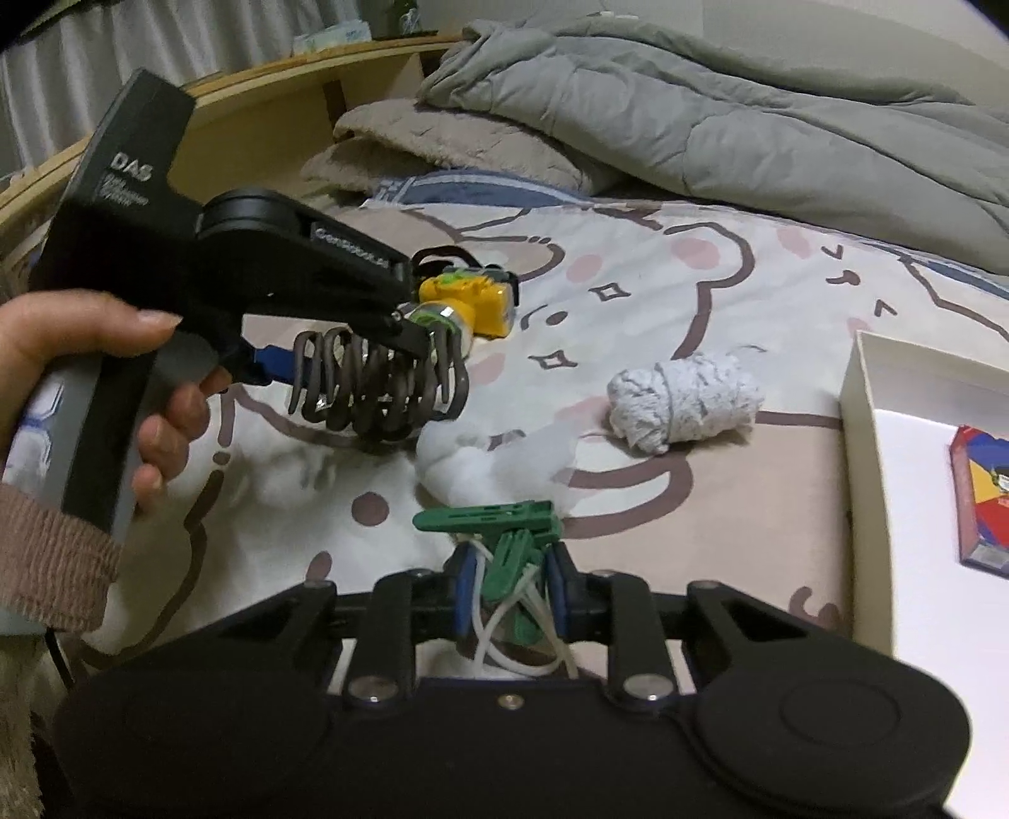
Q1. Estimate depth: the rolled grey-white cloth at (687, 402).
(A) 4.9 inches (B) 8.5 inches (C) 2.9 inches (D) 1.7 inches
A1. (B)

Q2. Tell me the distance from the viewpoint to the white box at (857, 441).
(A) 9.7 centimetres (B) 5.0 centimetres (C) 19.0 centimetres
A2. (C)

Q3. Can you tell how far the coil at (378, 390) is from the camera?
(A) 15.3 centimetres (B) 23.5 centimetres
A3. (B)

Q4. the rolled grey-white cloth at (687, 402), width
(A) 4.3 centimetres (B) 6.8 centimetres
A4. (A)

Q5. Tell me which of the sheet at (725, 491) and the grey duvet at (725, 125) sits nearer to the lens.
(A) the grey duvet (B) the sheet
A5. (B)

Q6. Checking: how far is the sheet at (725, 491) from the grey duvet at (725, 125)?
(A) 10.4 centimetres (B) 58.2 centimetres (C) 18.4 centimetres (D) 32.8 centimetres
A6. (B)

